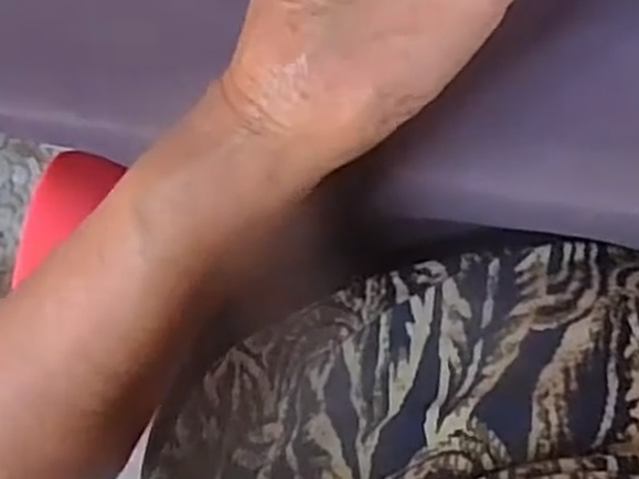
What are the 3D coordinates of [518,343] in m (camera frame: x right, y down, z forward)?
(0.065, 0.034, 0.261)

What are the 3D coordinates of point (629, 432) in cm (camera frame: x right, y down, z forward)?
(9.1, 5.6, 23.3)

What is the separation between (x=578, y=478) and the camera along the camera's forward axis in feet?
0.701

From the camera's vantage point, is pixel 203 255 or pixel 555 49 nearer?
pixel 203 255

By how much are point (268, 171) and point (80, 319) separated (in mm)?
71

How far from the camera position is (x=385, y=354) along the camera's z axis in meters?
0.276

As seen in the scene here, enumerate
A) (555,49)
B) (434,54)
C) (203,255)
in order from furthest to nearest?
(555,49) > (203,255) > (434,54)

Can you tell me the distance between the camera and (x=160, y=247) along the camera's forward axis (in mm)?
204

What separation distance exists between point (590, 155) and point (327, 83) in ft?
0.387

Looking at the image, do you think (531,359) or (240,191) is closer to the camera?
(240,191)

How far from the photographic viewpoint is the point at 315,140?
0.188 meters

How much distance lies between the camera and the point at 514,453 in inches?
9.23

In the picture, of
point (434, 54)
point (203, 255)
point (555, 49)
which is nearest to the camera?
point (434, 54)

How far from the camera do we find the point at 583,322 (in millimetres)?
263

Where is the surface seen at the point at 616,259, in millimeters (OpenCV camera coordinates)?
(110, 7, 295)

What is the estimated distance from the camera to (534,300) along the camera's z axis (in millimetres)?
273

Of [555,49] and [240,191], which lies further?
[555,49]

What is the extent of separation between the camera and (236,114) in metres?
0.194

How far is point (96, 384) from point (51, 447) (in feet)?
0.077

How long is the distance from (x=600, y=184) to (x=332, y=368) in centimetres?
11.1

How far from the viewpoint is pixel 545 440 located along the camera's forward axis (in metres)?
0.233

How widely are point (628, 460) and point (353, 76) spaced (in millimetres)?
131
